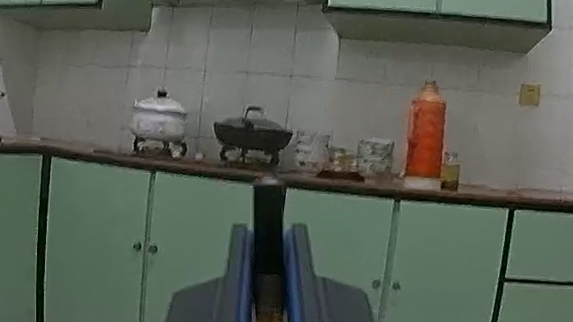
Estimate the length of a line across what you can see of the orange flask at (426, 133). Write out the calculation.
True span ≈ 34.8 cm
Opposite edges: (421, 187), (431, 81)
Span in the image = sqrt((431 - 421)^2 + (187 - 81)^2) = 106 px
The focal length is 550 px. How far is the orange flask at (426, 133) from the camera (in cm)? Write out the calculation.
Depth = focal length * true span / span in the image = 550 * 34.8 / 106 = 180.6 cm
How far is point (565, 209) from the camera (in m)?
1.492
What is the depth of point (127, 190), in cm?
188.8
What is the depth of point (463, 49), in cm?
215.0
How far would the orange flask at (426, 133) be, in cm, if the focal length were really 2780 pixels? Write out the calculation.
Depth = focal length * true span / span in the image = 2780 * 34.8 / 106 = 912.7 cm
